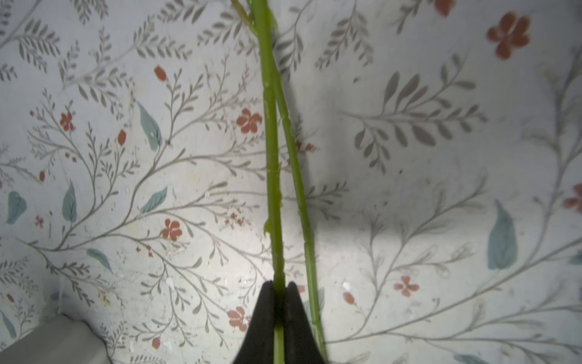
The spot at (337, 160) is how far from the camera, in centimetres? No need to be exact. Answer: 11 cm
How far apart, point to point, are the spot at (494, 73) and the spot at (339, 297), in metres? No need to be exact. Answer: 0.14 m
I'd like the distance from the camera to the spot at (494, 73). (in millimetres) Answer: 94 mm
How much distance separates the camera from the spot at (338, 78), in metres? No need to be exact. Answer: 0.11 m
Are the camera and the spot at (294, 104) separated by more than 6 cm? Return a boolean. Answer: true
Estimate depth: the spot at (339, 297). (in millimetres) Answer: 126 mm
